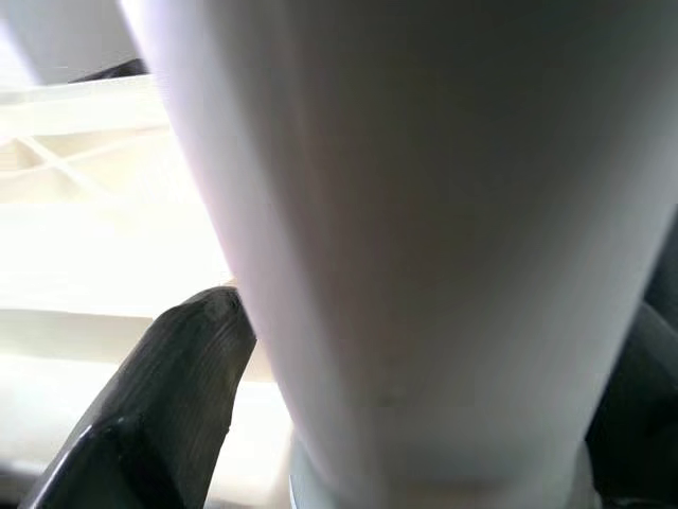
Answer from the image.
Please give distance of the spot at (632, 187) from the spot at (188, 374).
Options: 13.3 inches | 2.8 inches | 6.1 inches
2.8 inches

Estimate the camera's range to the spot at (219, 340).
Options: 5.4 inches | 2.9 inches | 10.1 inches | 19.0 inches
2.9 inches

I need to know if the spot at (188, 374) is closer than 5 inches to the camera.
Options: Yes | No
Yes

